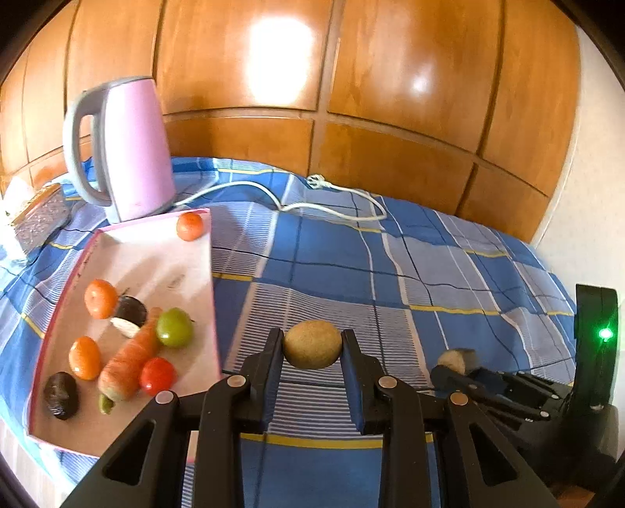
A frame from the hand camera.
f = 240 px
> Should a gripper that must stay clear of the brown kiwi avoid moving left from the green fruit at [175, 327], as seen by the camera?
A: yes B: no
B
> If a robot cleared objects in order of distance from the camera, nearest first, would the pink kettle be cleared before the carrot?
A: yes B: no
B
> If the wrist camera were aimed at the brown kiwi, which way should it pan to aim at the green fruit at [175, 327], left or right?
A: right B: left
B
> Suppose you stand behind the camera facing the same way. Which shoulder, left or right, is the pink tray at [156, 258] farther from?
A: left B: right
B
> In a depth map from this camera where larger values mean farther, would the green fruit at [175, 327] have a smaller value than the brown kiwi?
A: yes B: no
B
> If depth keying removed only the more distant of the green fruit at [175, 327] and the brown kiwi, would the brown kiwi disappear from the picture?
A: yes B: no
B
